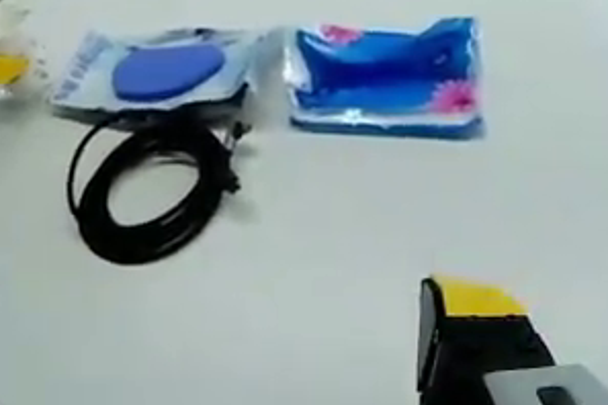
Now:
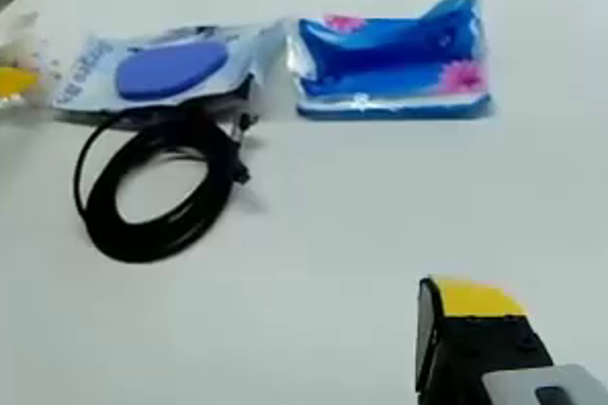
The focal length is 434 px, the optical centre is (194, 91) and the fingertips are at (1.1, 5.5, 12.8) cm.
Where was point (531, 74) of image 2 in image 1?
[527, 93]
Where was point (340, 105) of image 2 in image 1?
[333, 118]
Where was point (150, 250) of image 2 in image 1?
[142, 252]
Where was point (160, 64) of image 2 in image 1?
[157, 66]
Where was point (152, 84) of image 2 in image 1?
[148, 86]
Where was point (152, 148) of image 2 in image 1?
[146, 150]
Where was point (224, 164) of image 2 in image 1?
[215, 172]
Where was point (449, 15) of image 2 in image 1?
[446, 34]
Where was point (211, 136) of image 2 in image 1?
[204, 141]
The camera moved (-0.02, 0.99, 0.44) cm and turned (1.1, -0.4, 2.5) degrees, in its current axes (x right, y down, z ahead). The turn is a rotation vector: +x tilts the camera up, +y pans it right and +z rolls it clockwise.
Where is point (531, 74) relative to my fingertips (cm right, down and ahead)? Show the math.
In image 1: (527, 93)
Lens distortion: too large to triangulate
Depth by eye ~ 22.2 cm
Right of the camera ~ 22.2 cm
Down from the camera ~ -1.1 cm
From the fingertips = (right, down, depth) - fingertips = (22.2, -1.1, 22.2) - (1.1, 5.5, 12.8) = (21.1, -6.6, 9.4) cm
Would closing now pinch that exact spot? no
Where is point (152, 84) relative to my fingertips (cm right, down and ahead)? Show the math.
In image 1: (148, 86)
Lens distortion: small
With the camera's turn undone = (148, 86) rotated by (-1.1, 0.4, -2.5) degrees = (151, 96)
Parallax in y = 96 - 84 = 12 px
Pixels from centre = 96 - 91 = 5 px
Depth = (focal length * move down - pixels from centre * move ahead) / parallax = (434 * 0.99 - 5 * 0.44) / 12 = (429.66 - 2.2) / 12 = 427.46 / 12 = 35.6 cm
Right of the camera = (x - centre x) * depth / focal length = (152 - 194) * 35.6 / 434 = -3.4 cm
Down from the camera = (y - centre y) * depth / focal length = (84 - 91) * 35.6 / 434 = -0.6 cm
From the fingertips = (right, down, depth) - fingertips = (-3.4, -0.6, 35.6) - (1.1, 5.5, 12.8) = (-4.5, -6.1, 22.8) cm
Would closing now pinch that exact spot? no
